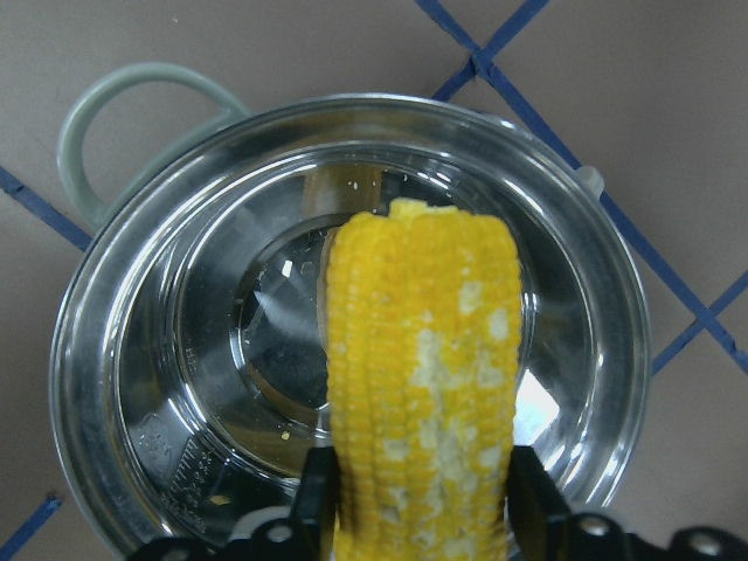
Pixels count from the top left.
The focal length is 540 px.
- range to the corn at pixel (421,351) from gripper tips: 47 mm.
